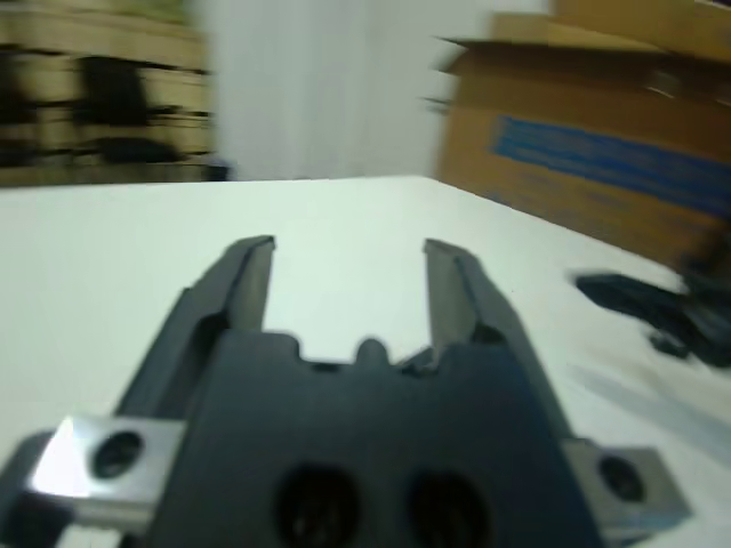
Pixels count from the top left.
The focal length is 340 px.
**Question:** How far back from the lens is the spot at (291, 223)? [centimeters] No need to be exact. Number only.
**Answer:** 51

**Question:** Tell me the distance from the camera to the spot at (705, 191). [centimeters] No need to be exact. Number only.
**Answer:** 54

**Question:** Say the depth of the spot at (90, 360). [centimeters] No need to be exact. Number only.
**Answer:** 23

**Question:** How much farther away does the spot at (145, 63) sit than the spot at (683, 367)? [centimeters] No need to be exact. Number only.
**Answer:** 143

